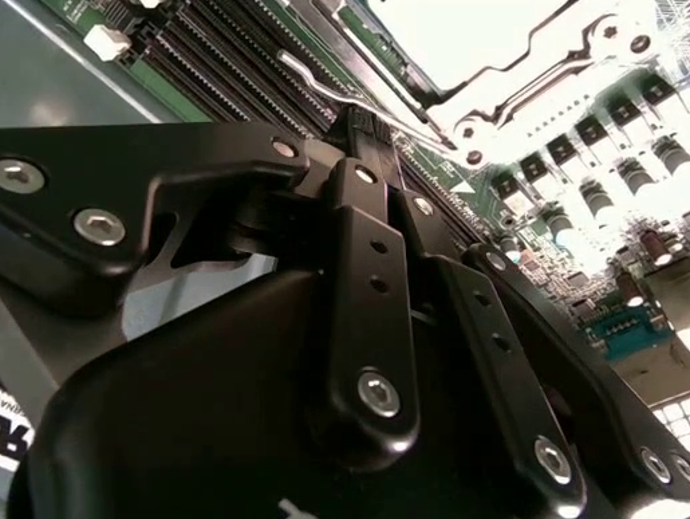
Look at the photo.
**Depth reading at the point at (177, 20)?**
roughly 149 millimeters

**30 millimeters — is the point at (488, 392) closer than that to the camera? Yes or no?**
no

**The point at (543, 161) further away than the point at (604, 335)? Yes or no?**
no

